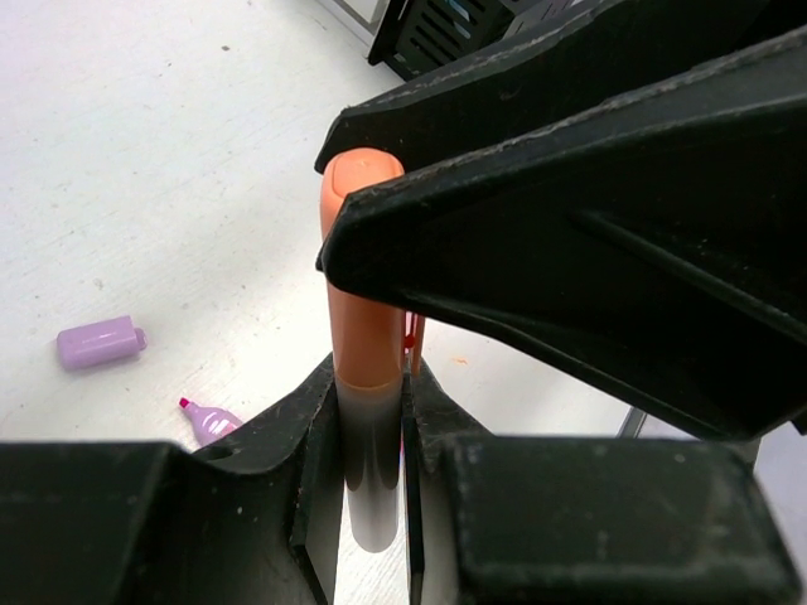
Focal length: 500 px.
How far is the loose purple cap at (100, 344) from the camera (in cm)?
28.6
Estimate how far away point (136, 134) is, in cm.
36.9
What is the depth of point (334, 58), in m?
0.48
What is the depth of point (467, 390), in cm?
37.9
